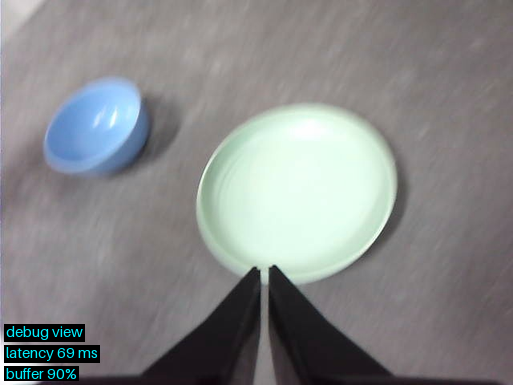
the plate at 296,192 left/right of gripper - Right
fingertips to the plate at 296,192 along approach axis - 25.1 cm
